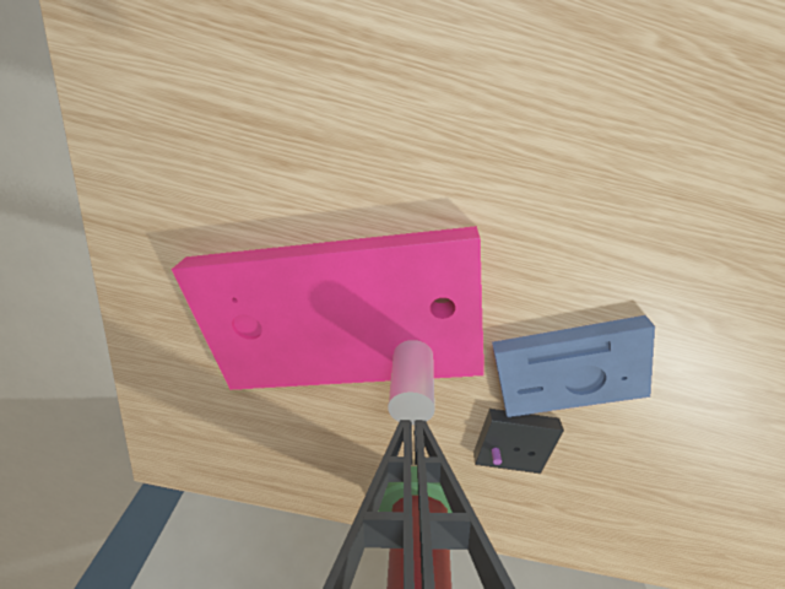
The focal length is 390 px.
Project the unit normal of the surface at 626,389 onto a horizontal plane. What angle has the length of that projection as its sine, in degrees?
0°.
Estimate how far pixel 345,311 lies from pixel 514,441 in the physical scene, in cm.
19.3 centimetres.
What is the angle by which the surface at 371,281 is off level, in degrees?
0°.
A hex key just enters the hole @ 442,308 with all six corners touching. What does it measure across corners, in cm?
1.7 centimetres.
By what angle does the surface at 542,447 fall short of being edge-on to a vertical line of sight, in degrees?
90°.
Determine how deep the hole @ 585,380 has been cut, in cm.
0.4 centimetres.
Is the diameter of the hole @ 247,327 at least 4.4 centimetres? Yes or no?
No.
